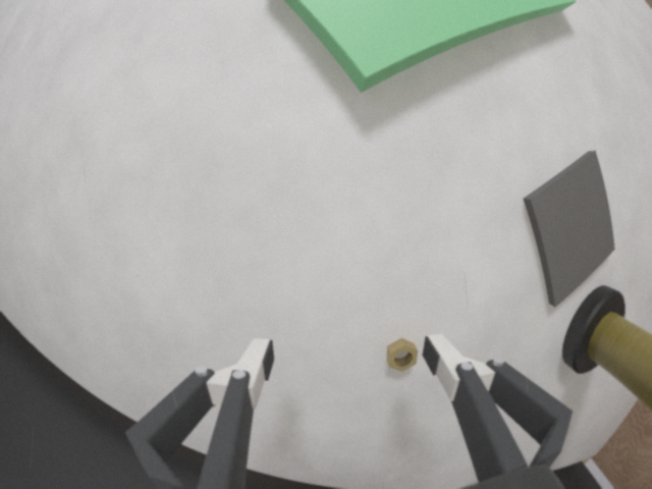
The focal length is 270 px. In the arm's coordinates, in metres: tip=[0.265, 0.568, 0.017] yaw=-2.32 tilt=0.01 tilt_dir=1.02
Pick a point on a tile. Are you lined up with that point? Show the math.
Tile: pixel (572, 225)
Spot straight below the gripper: (344, 303)
Gap right in the picture: about 0.173 m
Gap up in the picture: about 0.053 m
Picture right, in the arm's axes = (cos(yaw), sin(yaw)) = (cos(-2.32), sin(-2.32)) = (-0.681, -0.732)
Picture up, in the arm's axes = (-sin(yaw), cos(yaw)) = (0.732, -0.681)
Move = gap right * picture right + gap up * picture up = 0.173 * (-0.681, -0.732) + 0.053 * (0.732, -0.681) = (-0.079, -0.163) m
Goal = tip + move = (0.265, 0.568) + (-0.079, -0.163) = (0.186, 0.405) m
Length of the move = sqrt((-0.079)^2 + (-0.163)^2) = 0.181 m
Lined up (within 0.02 m)? 0.181 >= 0.02, so no
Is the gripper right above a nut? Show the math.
Nut: pixel (404, 360)
Spot straight below the gripper: (344, 303)
Gap right in the picture: about 0.043 m
Gap up in the picture: about -0.043 m
Picture right, in the arm's axes = (cos(yaw), sin(yaw)) = (cos(-2.32), sin(-2.32)) = (-0.681, -0.732)
Picture up, in the arm's axes = (-sin(yaw), cos(yaw)) = (0.732, -0.681)
Move = gap right * picture right + gap up * picture up = 0.043 * (-0.681, -0.732) + (-0.043) * (0.732, -0.681) = (-0.061, -0.002) m
Goal = tip + move = (0.265, 0.568) + (-0.061, -0.002) = (0.204, 0.566) m
Length of the move = sqrt((-0.061)^2 + (-0.002)^2) = 0.061 m
Lined up (within 0.02 m)? 0.061 >= 0.02, so no
